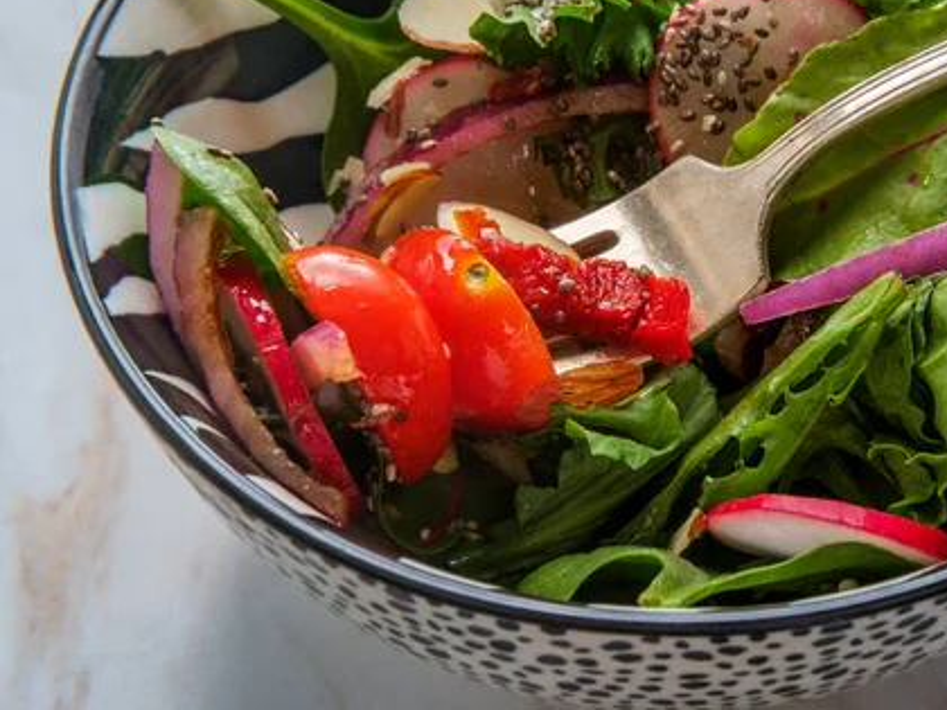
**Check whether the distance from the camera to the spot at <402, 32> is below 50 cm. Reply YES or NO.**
YES.

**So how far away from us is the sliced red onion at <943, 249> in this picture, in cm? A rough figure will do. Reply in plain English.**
Measured from the camera, the sliced red onion at <943, 249> is 30 cm away.

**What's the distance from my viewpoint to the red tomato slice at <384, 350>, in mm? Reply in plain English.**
The distance between the lens and the red tomato slice at <384, 350> is 281 mm.

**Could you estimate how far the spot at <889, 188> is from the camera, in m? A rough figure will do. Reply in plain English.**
The spot at <889, 188> lies at roughly 0.31 m from the camera.

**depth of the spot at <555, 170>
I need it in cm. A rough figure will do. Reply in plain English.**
From the lens, the spot at <555, 170> is about 33 cm away.

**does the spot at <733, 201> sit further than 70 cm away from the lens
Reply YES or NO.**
NO.

